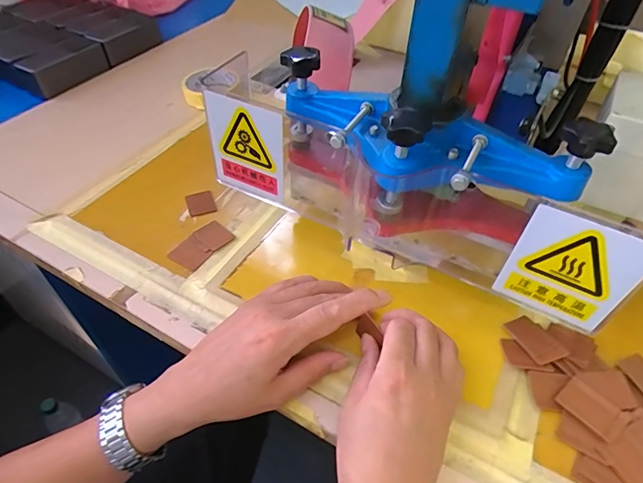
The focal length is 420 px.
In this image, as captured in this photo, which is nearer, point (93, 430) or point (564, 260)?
point (564, 260)

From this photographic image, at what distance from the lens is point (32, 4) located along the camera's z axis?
2.522 ft

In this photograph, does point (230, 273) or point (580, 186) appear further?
point (230, 273)

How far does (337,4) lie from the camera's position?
3.584 ft

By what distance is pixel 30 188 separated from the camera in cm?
74.7

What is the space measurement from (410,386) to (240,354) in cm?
12.9

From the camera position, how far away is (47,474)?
0.341 m

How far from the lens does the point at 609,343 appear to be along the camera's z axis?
0.393 metres

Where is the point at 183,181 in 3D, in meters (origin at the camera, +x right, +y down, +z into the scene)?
(-0.180, -0.078, 0.553)

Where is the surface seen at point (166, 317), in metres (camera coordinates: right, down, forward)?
(-0.150, 0.073, 0.411)

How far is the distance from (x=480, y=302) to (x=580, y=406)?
119mm

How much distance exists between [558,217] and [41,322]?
4.237ft

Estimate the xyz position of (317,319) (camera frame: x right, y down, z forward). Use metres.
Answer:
(-0.003, 0.061, 0.334)

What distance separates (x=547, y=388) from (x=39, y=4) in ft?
3.175

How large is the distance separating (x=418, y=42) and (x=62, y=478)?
1.433 feet

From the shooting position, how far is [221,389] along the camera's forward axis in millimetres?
321

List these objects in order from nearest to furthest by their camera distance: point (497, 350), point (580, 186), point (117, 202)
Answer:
point (580, 186)
point (497, 350)
point (117, 202)

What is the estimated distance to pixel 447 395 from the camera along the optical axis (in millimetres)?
319

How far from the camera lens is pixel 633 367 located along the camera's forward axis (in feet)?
1.248

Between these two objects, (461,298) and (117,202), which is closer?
(461,298)

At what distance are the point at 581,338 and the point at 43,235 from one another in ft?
1.866

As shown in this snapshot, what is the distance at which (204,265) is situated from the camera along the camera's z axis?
44.7 cm

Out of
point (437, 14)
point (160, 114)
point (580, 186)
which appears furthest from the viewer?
point (160, 114)
